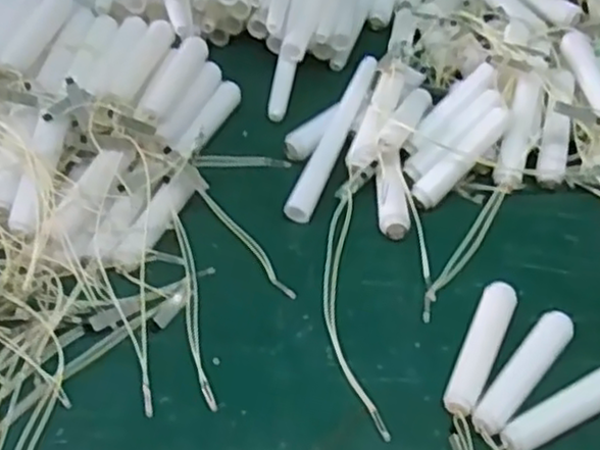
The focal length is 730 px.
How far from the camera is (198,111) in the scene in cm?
53.8

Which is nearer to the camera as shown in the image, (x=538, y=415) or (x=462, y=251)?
(x=538, y=415)

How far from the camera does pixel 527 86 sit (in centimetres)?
52.7

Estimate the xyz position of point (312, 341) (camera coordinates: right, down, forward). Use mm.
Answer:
(8, 69, 428)

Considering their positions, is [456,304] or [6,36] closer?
[456,304]

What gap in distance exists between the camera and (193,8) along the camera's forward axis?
604 mm

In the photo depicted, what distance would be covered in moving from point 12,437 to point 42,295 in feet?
0.29

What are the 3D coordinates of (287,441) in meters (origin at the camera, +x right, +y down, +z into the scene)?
(-0.007, 0.117, 0.384)

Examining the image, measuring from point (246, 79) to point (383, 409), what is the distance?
0.31 meters

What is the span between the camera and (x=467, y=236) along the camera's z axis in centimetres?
48.2

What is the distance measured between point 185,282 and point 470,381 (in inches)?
7.20

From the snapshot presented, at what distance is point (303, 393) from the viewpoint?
404mm

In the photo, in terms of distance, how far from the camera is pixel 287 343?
0.43 meters

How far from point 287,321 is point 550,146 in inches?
9.28

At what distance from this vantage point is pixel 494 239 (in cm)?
48.4

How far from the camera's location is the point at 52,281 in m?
0.44

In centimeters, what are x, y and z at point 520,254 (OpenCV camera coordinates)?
(14.6, 2.0, 47.7)

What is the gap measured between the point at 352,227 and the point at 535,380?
0.15m

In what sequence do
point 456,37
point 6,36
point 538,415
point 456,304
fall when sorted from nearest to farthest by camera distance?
point 538,415 → point 456,304 → point 6,36 → point 456,37

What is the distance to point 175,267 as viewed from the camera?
45.6 centimetres

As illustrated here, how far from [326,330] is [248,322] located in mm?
47

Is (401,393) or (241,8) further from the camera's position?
(241,8)

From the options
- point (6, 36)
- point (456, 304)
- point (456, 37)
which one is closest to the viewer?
point (456, 304)
